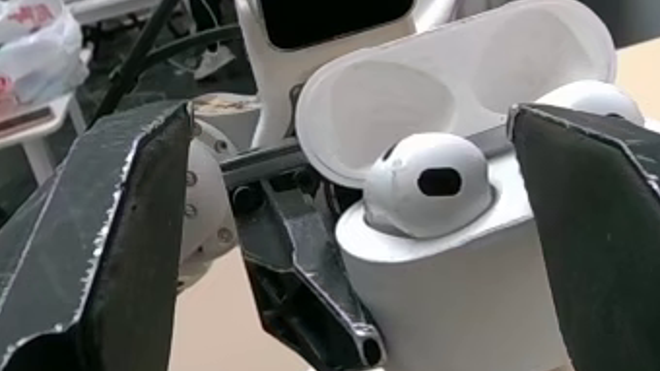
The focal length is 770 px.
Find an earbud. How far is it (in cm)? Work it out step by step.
Location: (424, 191)
Opposite edges: (363, 186), (490, 186)
Size in pixels = 490 - 363 = 127 px
Physical size ≈ 2.2 cm
Depth = focal length · physical size / size in pixels = 770 · 2.2 / 127 = 13.3 cm
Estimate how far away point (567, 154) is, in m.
0.09
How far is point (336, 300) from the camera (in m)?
0.14
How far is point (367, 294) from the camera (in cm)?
12.8
